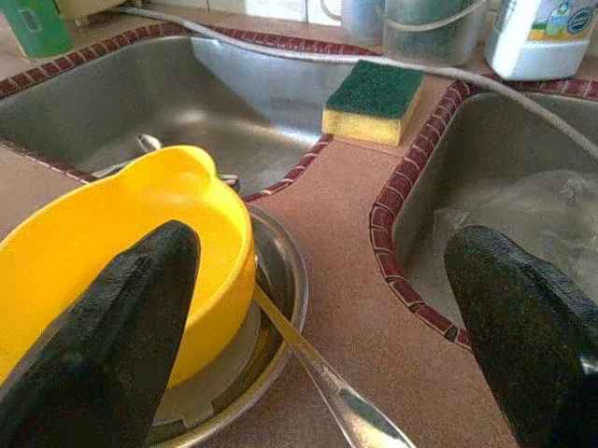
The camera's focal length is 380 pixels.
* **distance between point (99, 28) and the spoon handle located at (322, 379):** 25.1 inches
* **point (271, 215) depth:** 9.9 inches
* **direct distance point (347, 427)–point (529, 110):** 14.3 inches
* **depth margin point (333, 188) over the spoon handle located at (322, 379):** 5.1 inches
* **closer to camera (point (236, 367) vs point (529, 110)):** point (236, 367)
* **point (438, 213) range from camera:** 14.1 inches
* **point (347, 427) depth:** 4.9 inches
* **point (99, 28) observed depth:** 22.4 inches
